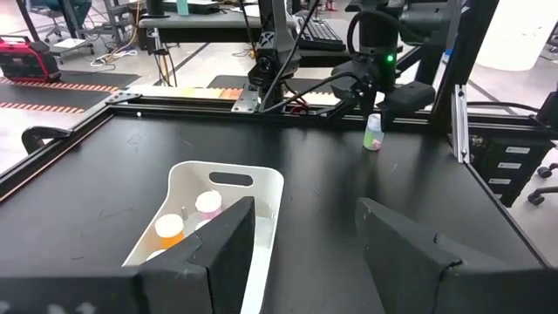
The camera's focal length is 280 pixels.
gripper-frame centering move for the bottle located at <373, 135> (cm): right by 15.6, down by 7.9
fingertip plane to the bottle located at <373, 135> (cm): 40.3
